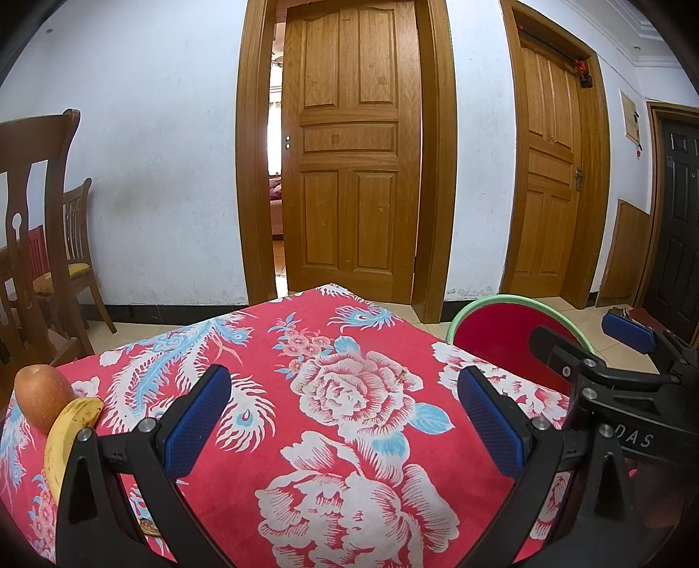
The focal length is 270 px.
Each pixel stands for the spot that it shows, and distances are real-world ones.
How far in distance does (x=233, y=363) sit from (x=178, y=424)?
8.29 inches

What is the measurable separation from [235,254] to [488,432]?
1278 mm

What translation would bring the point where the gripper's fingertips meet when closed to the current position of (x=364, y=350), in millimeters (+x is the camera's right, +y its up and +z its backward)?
(20, -33, -160)

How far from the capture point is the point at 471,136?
1.02m

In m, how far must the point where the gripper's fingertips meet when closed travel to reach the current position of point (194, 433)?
0.08

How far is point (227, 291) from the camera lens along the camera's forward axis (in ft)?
4.17

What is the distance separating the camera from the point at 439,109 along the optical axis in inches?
37.93

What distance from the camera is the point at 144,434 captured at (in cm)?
5.4

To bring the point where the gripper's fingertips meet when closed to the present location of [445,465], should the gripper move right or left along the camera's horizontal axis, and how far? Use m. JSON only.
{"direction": "right", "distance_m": 0.072}

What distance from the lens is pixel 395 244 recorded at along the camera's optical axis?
1474 millimetres

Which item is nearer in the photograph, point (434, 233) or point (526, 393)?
point (526, 393)

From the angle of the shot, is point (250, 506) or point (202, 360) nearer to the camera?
point (250, 506)

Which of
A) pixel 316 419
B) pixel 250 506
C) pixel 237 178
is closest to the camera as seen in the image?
pixel 250 506

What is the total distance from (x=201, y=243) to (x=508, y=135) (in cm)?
162.8

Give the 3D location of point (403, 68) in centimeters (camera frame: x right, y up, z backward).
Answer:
(31.0, 117.7, -105.0)

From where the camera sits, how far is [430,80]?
3.147ft

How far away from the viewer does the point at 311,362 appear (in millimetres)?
266

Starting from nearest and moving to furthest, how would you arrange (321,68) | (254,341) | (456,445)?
(456,445), (254,341), (321,68)

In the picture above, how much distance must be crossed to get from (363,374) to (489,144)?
130.2 centimetres

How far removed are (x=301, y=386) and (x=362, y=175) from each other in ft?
4.40

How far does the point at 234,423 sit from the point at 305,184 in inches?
57.76

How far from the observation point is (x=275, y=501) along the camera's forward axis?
0.422 feet

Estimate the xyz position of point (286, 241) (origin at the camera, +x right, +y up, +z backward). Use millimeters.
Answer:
(-371, 297, -1629)

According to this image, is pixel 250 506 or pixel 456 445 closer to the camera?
pixel 250 506

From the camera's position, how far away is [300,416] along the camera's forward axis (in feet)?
0.66

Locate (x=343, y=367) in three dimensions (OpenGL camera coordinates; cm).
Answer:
(-0.3, -7.9, -26.3)

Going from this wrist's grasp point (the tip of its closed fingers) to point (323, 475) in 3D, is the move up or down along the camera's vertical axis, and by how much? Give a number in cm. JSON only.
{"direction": "down", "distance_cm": 9.3}
